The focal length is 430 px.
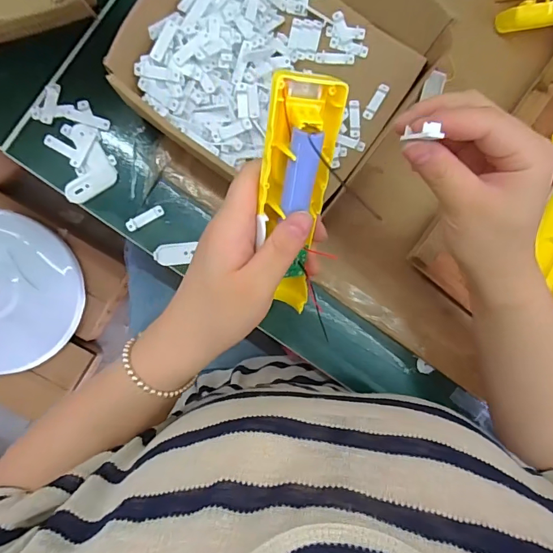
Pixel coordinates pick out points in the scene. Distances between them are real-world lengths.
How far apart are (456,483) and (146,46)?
41.1 cm

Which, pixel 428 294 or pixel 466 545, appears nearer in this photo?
pixel 466 545

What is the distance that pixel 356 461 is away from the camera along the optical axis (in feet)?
0.731

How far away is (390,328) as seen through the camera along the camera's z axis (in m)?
0.433

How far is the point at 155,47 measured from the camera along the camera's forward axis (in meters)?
0.397

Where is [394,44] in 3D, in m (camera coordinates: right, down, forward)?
(0.115, -0.215, 0.427)

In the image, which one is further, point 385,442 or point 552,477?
point 552,477

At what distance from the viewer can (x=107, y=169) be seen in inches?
17.12

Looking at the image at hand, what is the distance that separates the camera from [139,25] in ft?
1.294

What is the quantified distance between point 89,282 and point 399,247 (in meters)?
0.875

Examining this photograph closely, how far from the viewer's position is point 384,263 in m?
0.440

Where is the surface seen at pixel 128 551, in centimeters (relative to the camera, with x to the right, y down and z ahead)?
(-6.7, 12.6, 18.7)

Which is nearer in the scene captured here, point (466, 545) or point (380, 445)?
point (466, 545)

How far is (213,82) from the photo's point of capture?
0.408 metres

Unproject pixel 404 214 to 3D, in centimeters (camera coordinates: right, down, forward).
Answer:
(12.9, -5.9, 42.4)

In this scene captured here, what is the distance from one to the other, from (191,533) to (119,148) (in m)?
0.359

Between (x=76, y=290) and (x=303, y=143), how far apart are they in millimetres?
939

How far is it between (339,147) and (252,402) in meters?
0.258

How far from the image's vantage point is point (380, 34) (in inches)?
16.99

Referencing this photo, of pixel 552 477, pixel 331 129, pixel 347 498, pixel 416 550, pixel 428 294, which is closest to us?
pixel 416 550

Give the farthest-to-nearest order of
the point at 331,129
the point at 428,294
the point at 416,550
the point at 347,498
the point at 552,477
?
the point at 428,294
the point at 552,477
the point at 331,129
the point at 347,498
the point at 416,550

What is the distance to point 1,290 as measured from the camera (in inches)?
40.04

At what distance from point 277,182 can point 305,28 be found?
0.242 m
